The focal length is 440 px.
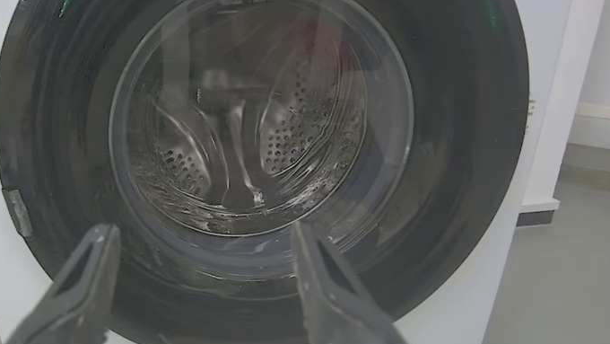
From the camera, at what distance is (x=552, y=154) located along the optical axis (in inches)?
52.53

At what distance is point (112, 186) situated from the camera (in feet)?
1.386

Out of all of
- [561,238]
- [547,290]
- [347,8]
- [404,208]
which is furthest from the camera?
[561,238]

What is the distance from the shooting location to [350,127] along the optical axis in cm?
51.5

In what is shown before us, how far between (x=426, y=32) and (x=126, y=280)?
367mm

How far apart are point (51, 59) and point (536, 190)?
1.323m

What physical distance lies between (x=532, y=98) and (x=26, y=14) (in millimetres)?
486

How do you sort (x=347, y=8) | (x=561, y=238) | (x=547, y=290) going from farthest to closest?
1. (x=561, y=238)
2. (x=547, y=290)
3. (x=347, y=8)

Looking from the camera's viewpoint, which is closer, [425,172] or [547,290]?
[425,172]

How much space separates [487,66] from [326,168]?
0.188 metres

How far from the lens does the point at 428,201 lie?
1.611ft

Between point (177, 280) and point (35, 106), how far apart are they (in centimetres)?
22.7

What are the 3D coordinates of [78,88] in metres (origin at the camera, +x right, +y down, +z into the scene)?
(-0.198, -0.075, 0.365)

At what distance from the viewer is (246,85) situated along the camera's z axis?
46.6cm

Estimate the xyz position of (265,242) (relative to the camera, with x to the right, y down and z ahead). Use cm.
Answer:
(-4.9, 8.5, 53.4)

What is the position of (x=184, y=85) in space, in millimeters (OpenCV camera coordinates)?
(-122, -88, 442)

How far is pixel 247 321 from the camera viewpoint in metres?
0.481

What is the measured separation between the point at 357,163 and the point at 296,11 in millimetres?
187

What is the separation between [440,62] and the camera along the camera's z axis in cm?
44.1

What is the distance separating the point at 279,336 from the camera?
491 millimetres

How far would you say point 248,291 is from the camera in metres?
0.488

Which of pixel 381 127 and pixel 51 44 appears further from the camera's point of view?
pixel 381 127
